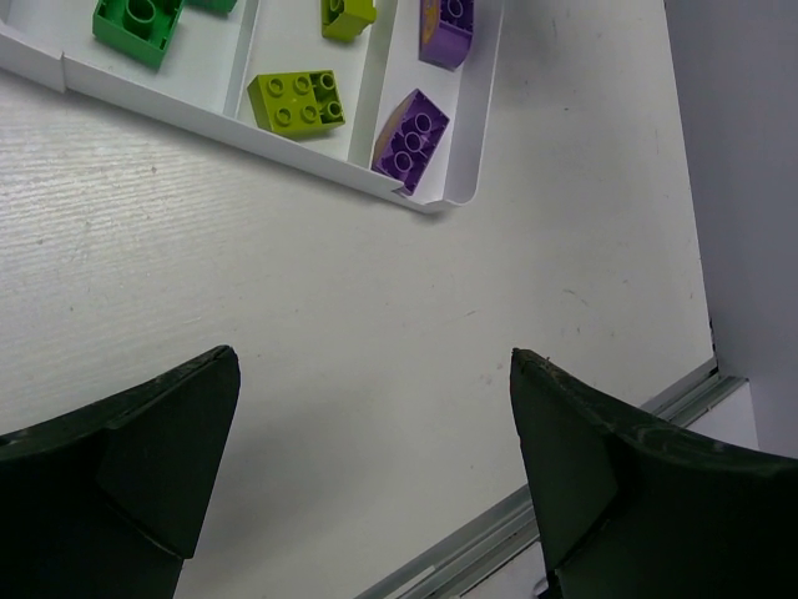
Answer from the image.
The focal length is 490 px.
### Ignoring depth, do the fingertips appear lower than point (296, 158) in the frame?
Yes.

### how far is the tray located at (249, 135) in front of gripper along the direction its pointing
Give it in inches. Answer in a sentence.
For the fingertips to be even with the tray located at (249, 135), the arm must advance 6.0 in.

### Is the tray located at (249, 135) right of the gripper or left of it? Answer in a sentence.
To grasp the tray located at (249, 135), the jaws have to slide left.

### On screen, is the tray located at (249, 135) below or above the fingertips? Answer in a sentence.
In the image, the tray located at (249, 135) is above the fingertips.

